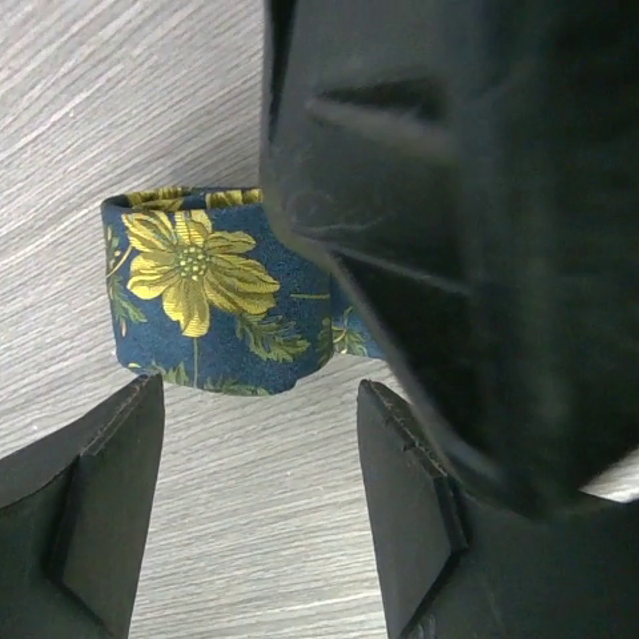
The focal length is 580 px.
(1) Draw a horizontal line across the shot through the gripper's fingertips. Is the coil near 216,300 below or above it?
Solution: Above.
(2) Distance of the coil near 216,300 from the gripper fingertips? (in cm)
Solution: 2.6 cm.
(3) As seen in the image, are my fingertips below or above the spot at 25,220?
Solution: Below.
